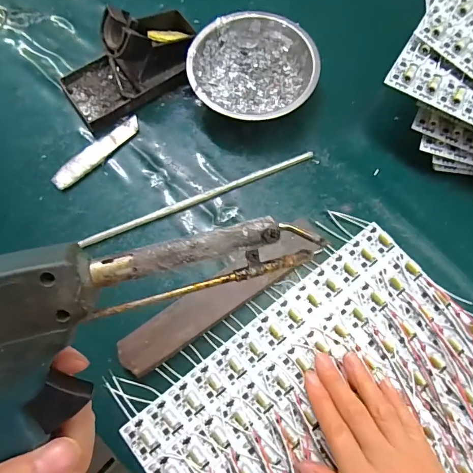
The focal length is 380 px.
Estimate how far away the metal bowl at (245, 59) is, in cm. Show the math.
Edge pixels: (185, 65), (320, 65)
Real size ~ 14.0 cm
Apparent size = 320 - 185 = 135 px
Distance = focal length * real size / apparent size = 380 * 14.0 / 135 = 39.4 cm
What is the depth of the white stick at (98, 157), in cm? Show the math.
Edge pixels: (54, 185), (138, 122)
Real size ~ 10.5 cm
Apparent size = sqrt((138 - 54)**2 + (185 - 122)**2) = 105 px
Distance = focal length * real size / apparent size = 380 * 10.5 / 105 = 38.0 cm
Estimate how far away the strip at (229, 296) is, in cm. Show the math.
Edge pixels: (121, 365), (302, 237)
Real size ~ 19.4 cm
Apparent size = sqrt((302 - 121)**2 + (365 - 237)**2) = 222 px
Distance = focal length * real size / apparent size = 380 * 19.4 / 222 = 33.2 cm
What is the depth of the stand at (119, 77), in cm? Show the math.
Edge pixels: (65, 95), (187, 20)
Real size ~ 14.3 cm
Apparent size = sqrt((187 - 65)**2 + (95 - 20)**2) = 143 px
Distance = focal length * real size / apparent size = 380 * 14.3 / 143 = 38.0 cm
